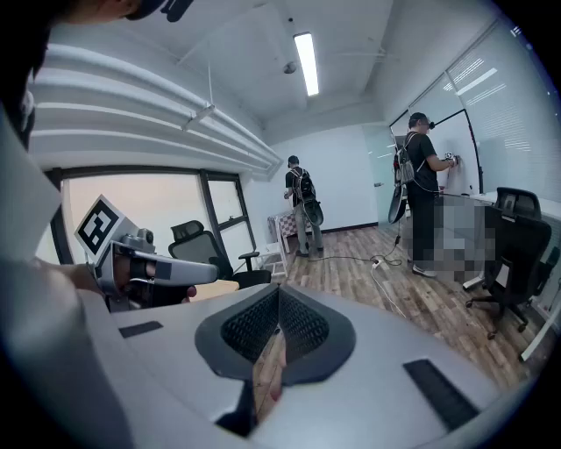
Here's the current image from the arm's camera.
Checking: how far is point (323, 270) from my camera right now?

1.79 m.

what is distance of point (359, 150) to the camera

2.58 m.

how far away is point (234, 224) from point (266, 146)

1.48 m.

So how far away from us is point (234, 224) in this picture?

2.28 m.

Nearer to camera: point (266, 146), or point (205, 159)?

Point (205, 159).

